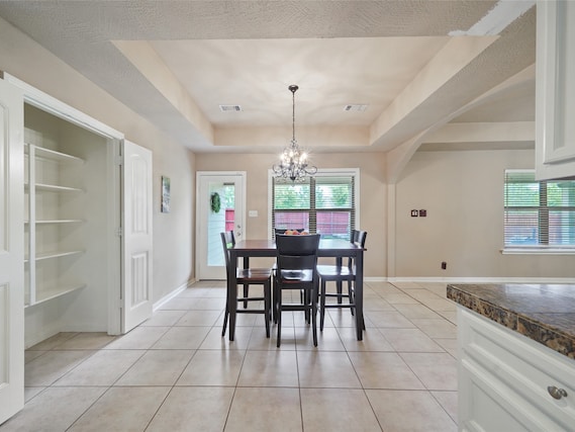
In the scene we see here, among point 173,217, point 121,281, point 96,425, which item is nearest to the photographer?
point 96,425

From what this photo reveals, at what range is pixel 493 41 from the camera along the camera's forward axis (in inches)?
73.5

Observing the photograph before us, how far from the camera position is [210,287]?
15.1 feet

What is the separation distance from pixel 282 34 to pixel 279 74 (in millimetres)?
1111

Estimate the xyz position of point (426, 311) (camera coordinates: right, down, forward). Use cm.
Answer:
(175, 119, 352)

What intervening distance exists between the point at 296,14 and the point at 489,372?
6.22 ft

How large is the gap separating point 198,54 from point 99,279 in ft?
7.94

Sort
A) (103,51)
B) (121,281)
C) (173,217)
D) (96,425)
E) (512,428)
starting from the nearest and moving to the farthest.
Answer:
(512,428) < (96,425) < (103,51) < (121,281) < (173,217)

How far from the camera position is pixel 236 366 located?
7.16 ft

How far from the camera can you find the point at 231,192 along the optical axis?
5.10 m

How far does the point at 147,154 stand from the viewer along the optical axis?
312 centimetres

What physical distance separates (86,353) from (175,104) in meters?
2.48

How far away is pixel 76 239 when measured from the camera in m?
2.82

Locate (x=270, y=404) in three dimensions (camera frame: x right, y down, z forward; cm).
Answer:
(-11, 119, 176)

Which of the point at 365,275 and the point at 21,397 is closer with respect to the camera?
the point at 21,397

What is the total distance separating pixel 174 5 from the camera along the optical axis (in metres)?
1.50

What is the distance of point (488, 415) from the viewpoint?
3.23 feet

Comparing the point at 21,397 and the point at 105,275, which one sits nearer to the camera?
the point at 21,397

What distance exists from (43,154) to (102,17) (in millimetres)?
1516

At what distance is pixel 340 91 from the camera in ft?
10.7

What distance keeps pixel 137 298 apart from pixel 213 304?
105 cm

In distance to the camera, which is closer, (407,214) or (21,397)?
(21,397)

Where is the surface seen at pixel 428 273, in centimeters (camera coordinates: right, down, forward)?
(252, 103, 501)
